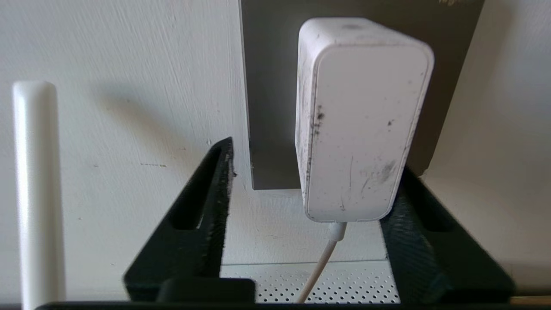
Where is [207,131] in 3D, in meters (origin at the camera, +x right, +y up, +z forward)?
(-0.032, 0.013, 0.132)

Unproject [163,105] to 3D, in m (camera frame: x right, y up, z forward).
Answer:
(-0.051, 0.025, 0.127)

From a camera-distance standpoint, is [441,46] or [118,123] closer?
[441,46]

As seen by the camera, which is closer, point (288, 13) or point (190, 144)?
point (288, 13)

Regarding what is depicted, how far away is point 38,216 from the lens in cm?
11.1

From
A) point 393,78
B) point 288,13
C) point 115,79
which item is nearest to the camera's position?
point 393,78

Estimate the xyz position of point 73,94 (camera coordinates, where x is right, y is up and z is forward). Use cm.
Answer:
(-9.2, 2.9, 12.6)

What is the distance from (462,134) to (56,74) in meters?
0.190

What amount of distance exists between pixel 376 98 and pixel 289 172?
7.2cm

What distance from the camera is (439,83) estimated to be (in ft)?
0.366

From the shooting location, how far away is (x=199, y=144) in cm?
13.6

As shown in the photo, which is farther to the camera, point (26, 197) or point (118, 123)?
point (118, 123)

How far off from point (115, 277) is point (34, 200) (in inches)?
3.88

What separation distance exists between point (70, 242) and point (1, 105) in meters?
0.087

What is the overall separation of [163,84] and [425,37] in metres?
0.108

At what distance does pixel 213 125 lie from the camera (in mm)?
130

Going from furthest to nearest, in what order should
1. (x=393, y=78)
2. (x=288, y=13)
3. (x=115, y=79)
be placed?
1. (x=115, y=79)
2. (x=288, y=13)
3. (x=393, y=78)

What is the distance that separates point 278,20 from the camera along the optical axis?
10.2 centimetres

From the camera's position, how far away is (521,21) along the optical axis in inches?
4.29

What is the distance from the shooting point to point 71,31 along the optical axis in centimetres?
11.4

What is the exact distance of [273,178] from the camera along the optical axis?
13.8 cm

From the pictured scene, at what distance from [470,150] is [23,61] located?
0.699ft

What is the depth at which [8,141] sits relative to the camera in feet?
0.446
